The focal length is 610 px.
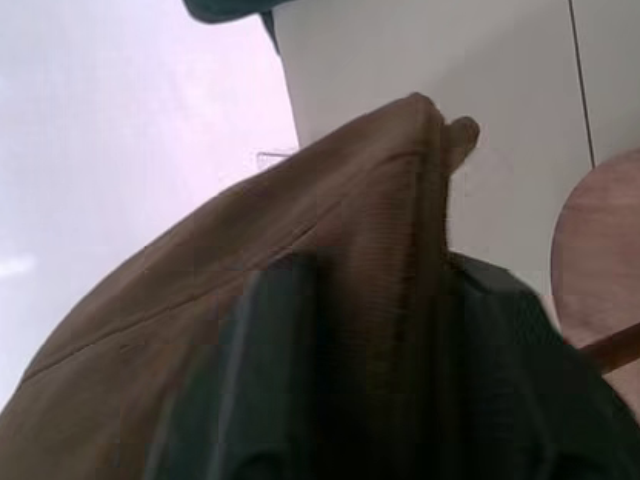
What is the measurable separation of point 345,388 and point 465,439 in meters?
0.016

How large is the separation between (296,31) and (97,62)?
10.51 inches

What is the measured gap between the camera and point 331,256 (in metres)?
0.088

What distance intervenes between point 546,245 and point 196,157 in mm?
526

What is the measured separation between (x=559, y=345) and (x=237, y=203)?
0.266 ft

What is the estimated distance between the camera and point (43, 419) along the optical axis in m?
0.129

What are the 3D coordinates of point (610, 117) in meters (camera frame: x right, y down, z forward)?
(0.127, -0.053, 0.263)

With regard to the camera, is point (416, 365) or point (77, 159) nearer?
point (416, 365)

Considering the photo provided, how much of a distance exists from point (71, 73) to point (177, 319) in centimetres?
66.1

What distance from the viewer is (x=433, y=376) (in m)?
0.076

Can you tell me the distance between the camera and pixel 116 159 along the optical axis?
2.364ft

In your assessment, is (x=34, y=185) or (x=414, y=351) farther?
(x=34, y=185)

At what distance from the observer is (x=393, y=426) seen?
0.074 metres

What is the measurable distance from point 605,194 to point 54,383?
233mm

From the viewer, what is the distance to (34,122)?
0.683 meters

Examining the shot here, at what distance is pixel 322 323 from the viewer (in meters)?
0.082

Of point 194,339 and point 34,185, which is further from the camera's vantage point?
point 34,185

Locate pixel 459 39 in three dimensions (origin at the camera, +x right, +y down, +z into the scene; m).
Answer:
(0.080, -0.116, 0.347)

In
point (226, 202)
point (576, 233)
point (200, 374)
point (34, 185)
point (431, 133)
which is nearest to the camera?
point (200, 374)

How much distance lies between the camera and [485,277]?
0.078 metres

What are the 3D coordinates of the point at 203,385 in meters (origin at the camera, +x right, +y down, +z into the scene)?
(-0.013, 0.016, 0.068)

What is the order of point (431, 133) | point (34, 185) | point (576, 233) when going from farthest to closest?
point (34, 185)
point (576, 233)
point (431, 133)

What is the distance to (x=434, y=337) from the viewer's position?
0.077 metres
